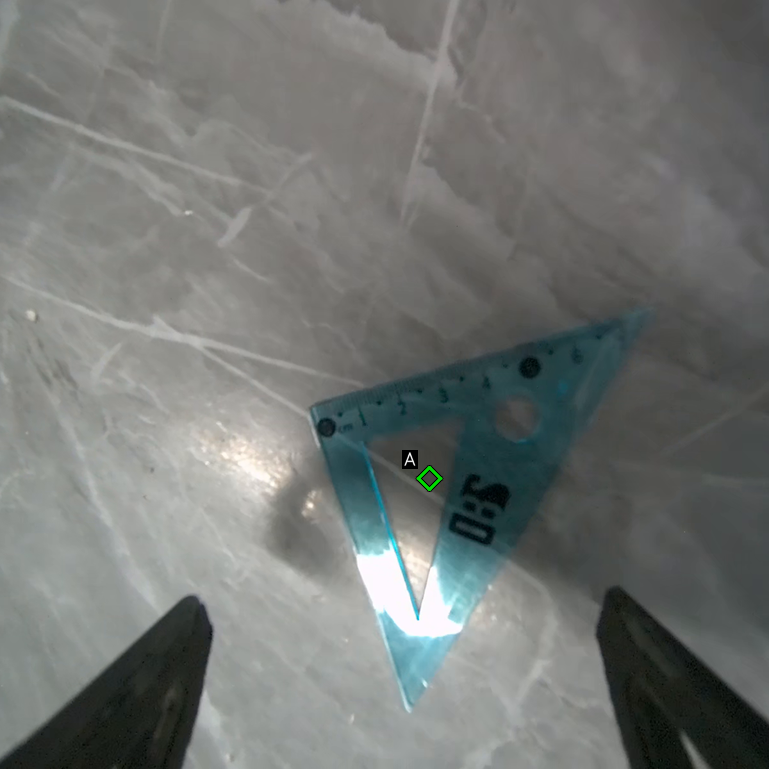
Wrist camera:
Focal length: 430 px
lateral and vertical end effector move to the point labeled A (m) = 0.008 right and 0.021 up
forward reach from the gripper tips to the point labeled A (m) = 0.019
